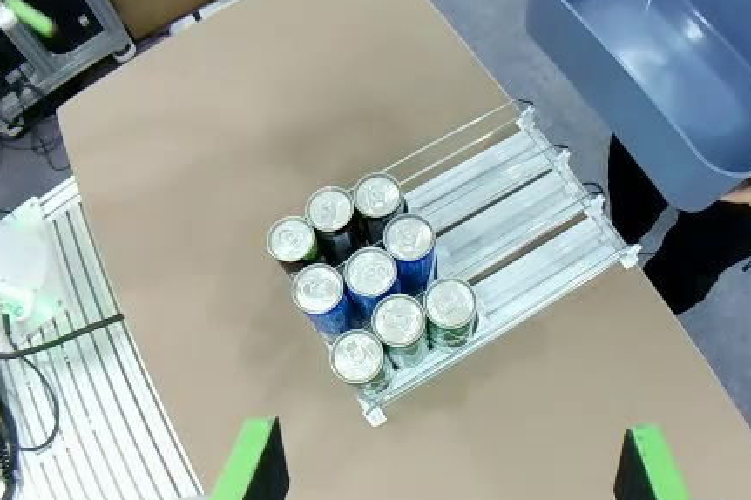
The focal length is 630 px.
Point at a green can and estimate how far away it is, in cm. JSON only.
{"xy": [448, 300], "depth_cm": 60.1}
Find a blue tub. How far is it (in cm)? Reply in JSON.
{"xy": [664, 33], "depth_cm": 58.9}
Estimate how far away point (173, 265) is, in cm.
76.7
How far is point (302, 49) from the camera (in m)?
0.871
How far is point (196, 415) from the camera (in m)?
0.705
